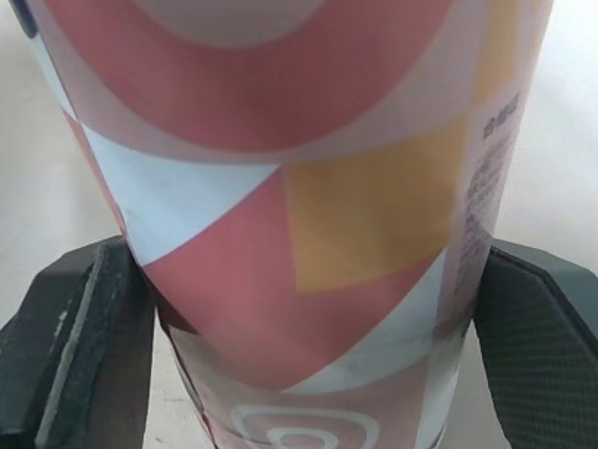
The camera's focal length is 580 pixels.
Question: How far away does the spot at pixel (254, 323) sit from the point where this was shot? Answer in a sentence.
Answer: In this image, the depth of the spot at pixel (254, 323) is roughly 6.9 cm.

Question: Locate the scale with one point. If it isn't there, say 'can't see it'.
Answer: can't see it

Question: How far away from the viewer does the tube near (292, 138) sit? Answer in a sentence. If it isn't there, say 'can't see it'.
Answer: The tube near (292, 138) lies at roughly 5.4 cm from the camera.

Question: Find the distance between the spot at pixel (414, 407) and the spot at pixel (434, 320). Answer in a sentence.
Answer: A straight line from the spot at pixel (414, 407) to the spot at pixel (434, 320) would be 2.0 cm long.

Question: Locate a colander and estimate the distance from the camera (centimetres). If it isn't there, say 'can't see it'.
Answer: can't see it

